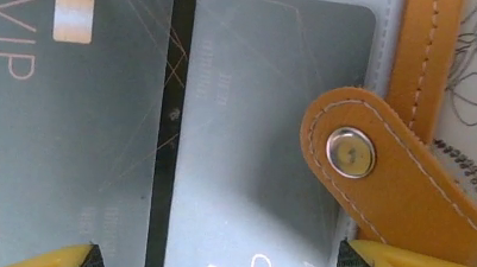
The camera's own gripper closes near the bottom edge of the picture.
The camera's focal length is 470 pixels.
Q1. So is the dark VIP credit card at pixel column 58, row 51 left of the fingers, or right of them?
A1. left

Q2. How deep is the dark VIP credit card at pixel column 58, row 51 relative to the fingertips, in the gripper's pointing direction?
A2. ~31 mm

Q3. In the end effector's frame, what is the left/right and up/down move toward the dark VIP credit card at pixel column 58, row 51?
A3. 37 mm left, 34 mm up

